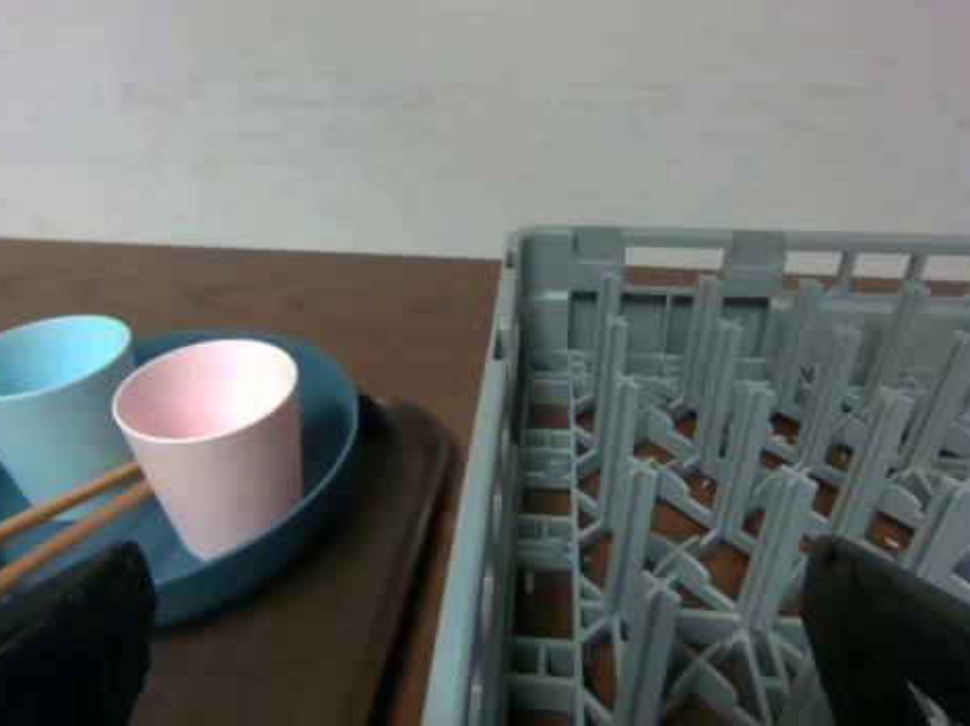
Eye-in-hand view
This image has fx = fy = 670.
Would a small move of the gripper to the camera's right take it farther from the pinkish-white cup at pixel <205, 407>? Format: JSON
=> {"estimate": "yes"}
Spin the picture half a turn in its own plane. Which side of the light blue cup at pixel <44, 436> is the pinkish-white cup at pixel <205, 407> on then, left or right? Format: JSON
=> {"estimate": "left"}
